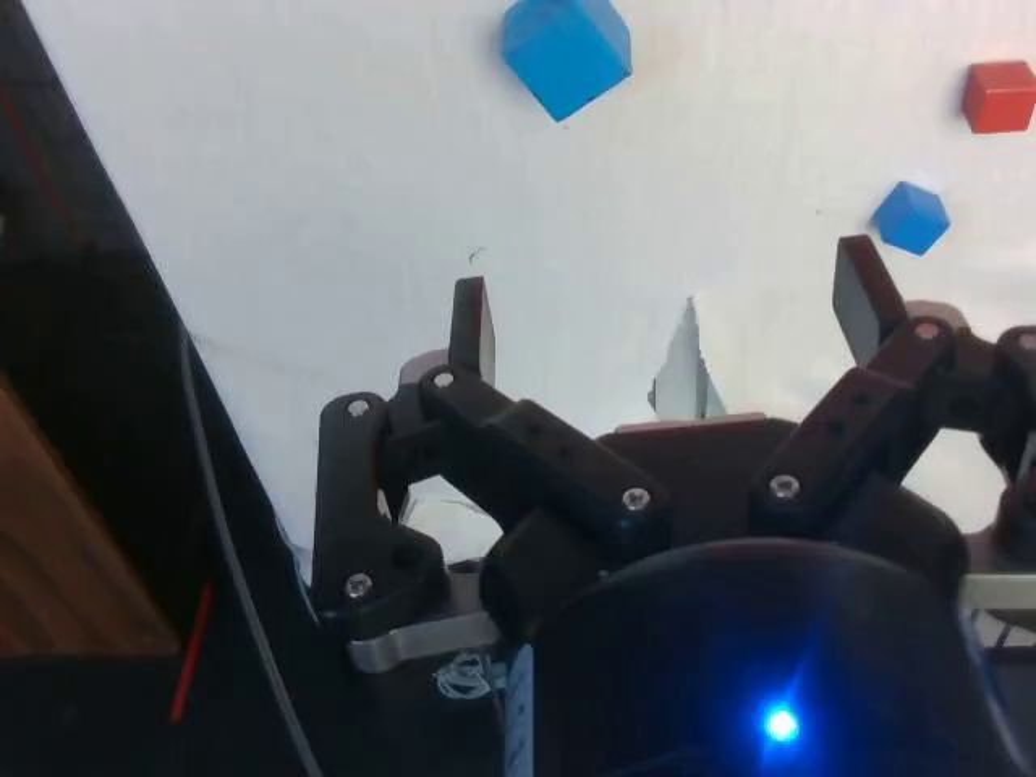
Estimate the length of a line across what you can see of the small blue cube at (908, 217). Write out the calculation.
True size ≈ 4.2 cm
Edge pixels: (887, 196), (935, 244)
Size in the image = √((935 - 887)² + (244 - 196)²) = 68 px
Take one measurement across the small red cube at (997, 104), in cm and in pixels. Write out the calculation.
True size ≈ 3.8 cm
Edge pixels: (997, 62), (997, 133)
Size in the image = 133 - 62 = 71 px
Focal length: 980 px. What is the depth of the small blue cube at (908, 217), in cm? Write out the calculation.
Depth = focal length × true size / size in the image = 980 × 4.2 / 68 = 60.5 cm
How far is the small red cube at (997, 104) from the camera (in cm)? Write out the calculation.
Depth = focal length × true size / size in the image = 980 × 3.8 / 71 = 52.5 cm
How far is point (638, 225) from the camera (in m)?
0.649
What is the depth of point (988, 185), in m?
0.613
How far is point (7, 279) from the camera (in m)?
1.698
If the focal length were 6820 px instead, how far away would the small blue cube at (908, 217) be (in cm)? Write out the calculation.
Depth = focal length × true size / size in the image = 6820 × 4.2 / 68 = 421.2 cm
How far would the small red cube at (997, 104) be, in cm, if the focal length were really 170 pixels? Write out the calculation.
Depth = focal length × true size / size in the image = 170 × 3.8 / 71 = 9.1 cm
